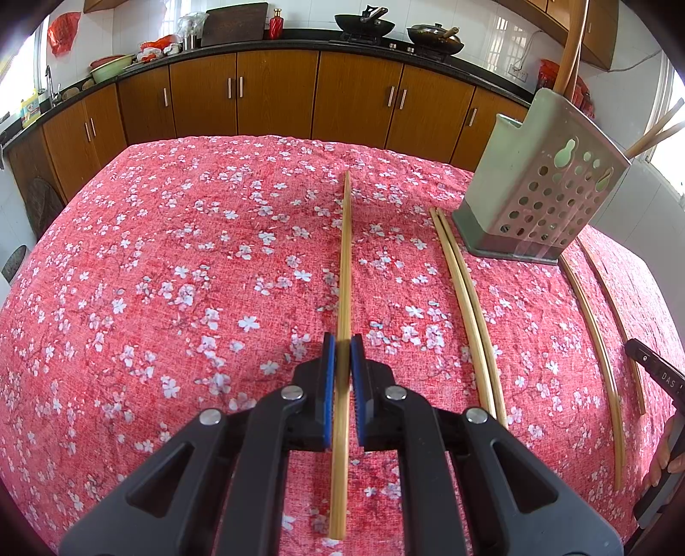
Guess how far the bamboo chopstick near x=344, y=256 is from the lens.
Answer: 0.164m, roughly.
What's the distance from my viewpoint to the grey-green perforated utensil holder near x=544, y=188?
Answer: 0.140m from the camera.
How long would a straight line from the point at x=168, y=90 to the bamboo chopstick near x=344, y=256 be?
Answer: It's about 1.471m.
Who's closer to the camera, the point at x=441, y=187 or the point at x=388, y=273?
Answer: The point at x=388, y=273 sits closer.
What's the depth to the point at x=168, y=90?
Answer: Around 0.852m.
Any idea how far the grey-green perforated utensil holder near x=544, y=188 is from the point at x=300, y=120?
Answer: Around 1.250m, point to point.
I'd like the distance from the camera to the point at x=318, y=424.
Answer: I'd estimate 0.063m.
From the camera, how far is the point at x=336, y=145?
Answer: About 0.284m from the camera.
